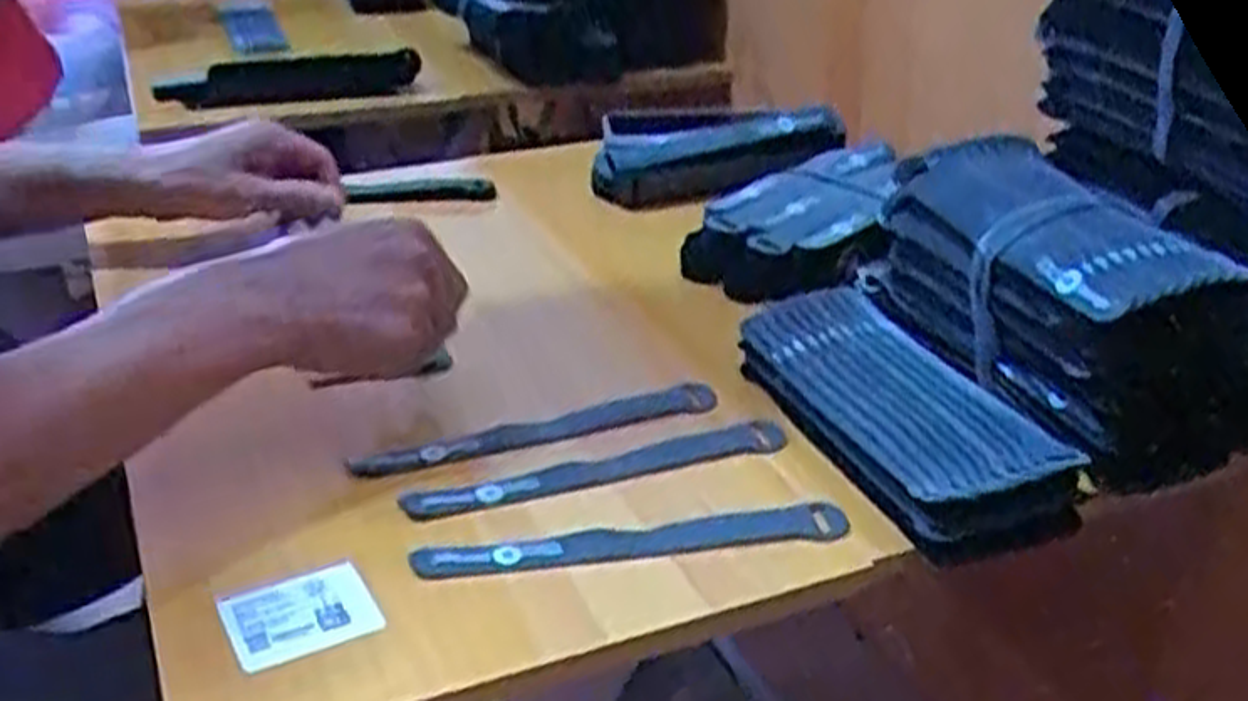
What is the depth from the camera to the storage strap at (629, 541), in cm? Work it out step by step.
Opposite edges: (409, 563), (847, 519)
Real span across the line of sight ≈ 20.4 cm
Apparent span = √((847 − 409)² + (563 − 519)²) = 440 px
Focal length ≈ 1240 px
Depth = focal length × real span / apparent span = 1240 × 20.4 / 440 = 57.5 cm
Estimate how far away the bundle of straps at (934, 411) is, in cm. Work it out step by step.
Opposite edges: (756, 311), (1039, 515)
Real span across the line of sight ≈ 18.3 cm
Apparent span = √((1039 − 756)² + (515 − 311)²) = 349 px
Depth = focal length × real span / apparent span = 1240 × 18.3 / 349 = 65.0 cm
